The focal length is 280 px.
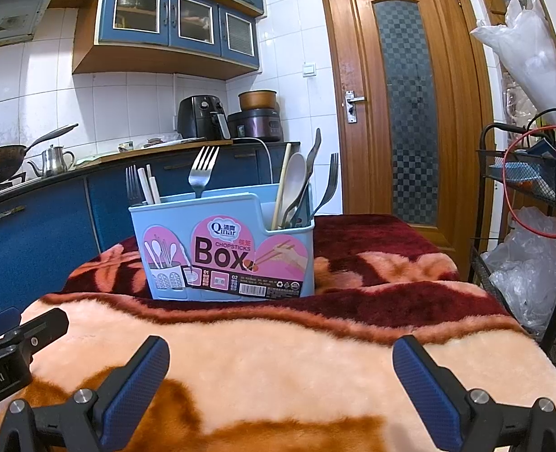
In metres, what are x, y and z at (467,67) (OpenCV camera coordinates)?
(0.945, -0.849, 0.994)

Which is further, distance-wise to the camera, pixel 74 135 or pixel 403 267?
pixel 74 135

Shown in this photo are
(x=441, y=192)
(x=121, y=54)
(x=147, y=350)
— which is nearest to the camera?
(x=147, y=350)

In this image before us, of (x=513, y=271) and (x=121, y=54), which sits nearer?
(x=513, y=271)

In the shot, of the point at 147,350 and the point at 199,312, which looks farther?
the point at 199,312

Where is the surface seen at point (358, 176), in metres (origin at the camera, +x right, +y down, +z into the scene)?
(0.427, -0.272, 1.422)

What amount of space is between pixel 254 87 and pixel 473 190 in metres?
1.453

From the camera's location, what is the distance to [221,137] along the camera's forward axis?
1.291 metres

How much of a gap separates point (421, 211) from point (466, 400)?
4.799ft

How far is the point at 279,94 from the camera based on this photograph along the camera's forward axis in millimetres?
1618

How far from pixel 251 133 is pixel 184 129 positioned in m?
0.377

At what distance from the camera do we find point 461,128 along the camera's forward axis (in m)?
1.115

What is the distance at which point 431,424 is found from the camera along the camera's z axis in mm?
62

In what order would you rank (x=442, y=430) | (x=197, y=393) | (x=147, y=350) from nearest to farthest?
(x=442, y=430)
(x=147, y=350)
(x=197, y=393)

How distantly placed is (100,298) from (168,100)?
4.784 ft

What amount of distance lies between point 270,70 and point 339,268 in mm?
1659

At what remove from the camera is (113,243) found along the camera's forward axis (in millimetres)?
748

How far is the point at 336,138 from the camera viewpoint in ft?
4.978

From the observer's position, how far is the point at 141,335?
21.2 centimetres

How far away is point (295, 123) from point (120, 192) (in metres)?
1.166

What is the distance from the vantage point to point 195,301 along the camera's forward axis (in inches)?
10.66

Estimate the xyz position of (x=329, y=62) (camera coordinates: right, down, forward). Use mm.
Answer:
(293, -959, 1388)

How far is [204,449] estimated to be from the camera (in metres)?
0.107
